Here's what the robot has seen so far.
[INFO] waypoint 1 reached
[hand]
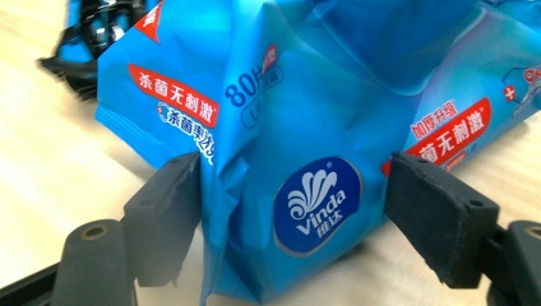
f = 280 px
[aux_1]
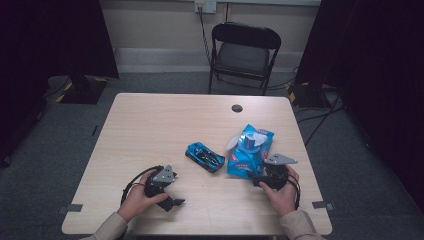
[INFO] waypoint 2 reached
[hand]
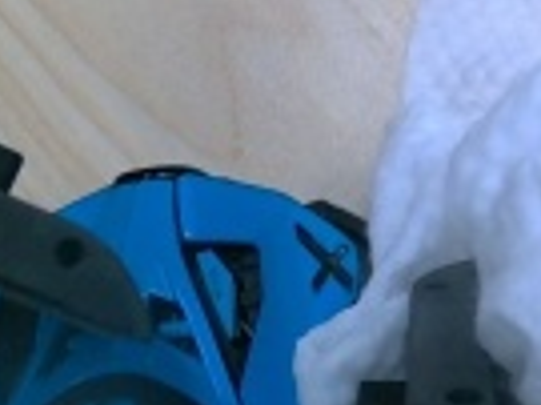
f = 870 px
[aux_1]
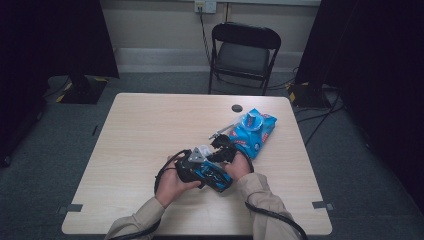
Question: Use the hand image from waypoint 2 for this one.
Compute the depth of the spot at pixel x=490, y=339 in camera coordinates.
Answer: ~0.074 metres

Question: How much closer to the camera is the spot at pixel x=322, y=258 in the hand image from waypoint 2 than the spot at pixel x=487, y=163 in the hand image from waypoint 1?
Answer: 0.044 metres

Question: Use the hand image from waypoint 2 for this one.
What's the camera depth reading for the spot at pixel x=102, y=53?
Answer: ~0.158 metres

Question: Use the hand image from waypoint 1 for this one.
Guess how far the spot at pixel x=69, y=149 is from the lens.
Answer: ~0.152 metres

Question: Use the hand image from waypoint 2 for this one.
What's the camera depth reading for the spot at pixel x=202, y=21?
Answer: ~0.153 metres

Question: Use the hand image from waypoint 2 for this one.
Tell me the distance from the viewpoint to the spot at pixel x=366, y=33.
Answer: ~0.141 metres

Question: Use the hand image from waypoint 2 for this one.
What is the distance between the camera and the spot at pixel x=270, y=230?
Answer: ~0.109 metres

